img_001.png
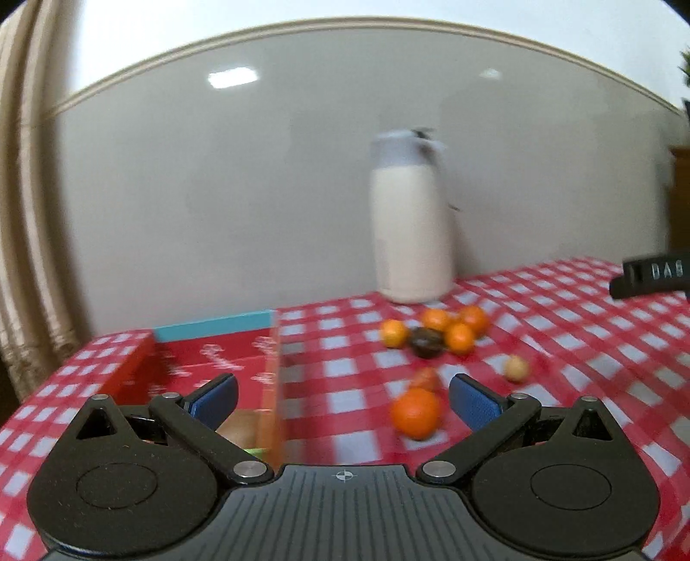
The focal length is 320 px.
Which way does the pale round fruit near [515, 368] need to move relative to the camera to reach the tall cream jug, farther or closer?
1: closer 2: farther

2

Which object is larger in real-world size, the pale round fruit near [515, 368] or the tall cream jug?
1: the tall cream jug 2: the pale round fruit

1

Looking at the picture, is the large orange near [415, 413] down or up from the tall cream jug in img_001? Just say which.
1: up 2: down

2

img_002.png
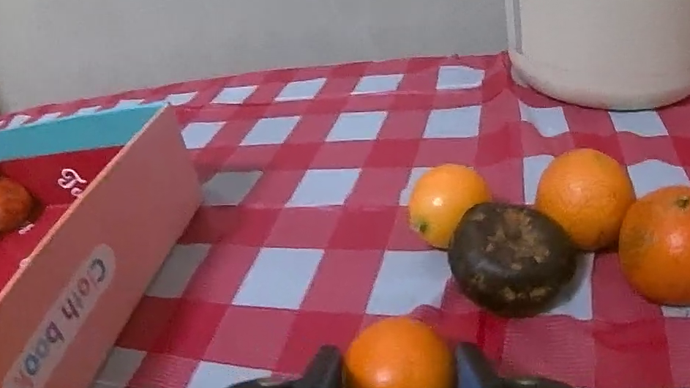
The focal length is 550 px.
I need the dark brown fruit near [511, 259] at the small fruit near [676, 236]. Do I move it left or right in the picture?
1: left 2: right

2

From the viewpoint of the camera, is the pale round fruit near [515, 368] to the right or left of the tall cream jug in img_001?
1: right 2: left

1

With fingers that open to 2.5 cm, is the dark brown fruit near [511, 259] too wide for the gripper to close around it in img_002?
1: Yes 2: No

1

